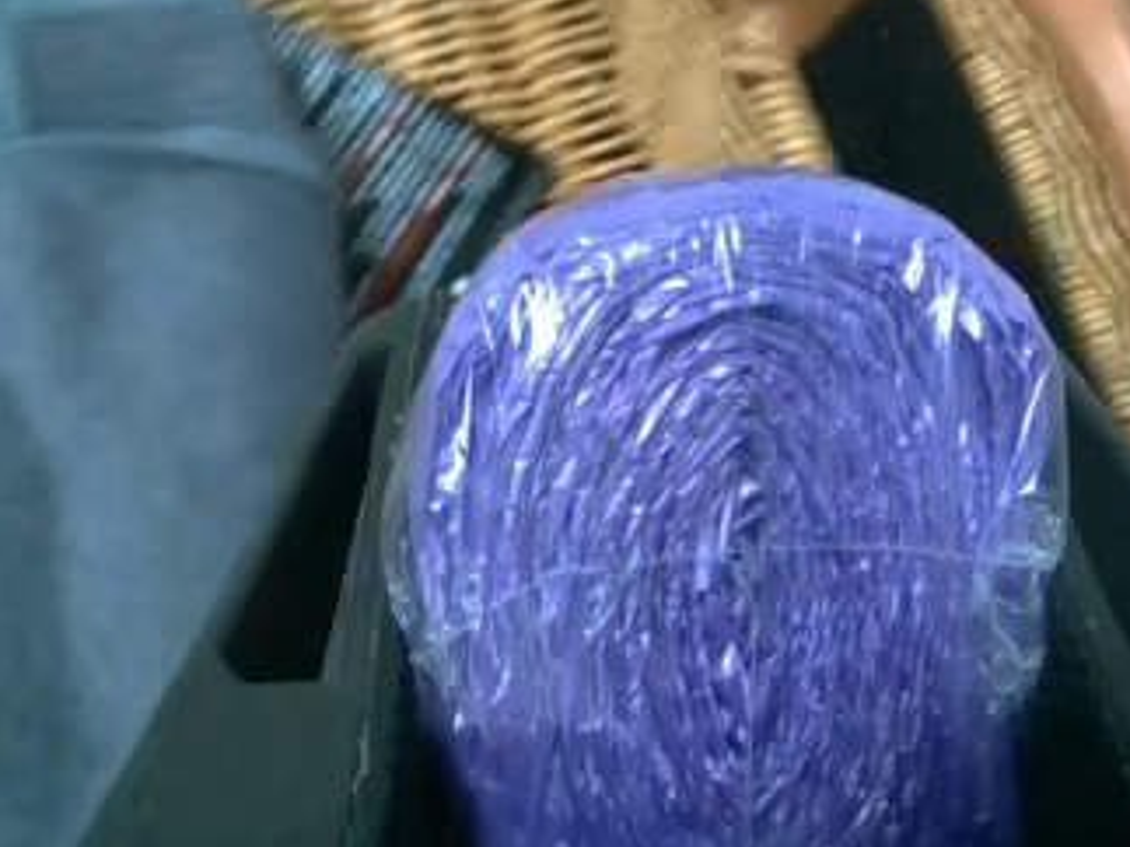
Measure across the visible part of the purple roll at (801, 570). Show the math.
True size ≈ 4.8 cm
Edges: (390, 570), (1054, 570)
Apparent size = 1054 - 390 = 664 px
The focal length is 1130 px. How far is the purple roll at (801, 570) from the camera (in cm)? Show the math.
Depth = focal length · true size / apparent size = 1130 · 4.8 / 664 = 8.2 cm
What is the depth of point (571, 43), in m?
0.267
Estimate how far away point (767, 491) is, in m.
0.076
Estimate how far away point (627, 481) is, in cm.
7.6
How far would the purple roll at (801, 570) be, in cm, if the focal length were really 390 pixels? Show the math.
Depth = focal length · true size / apparent size = 390 · 4.8 / 664 = 2.8 cm
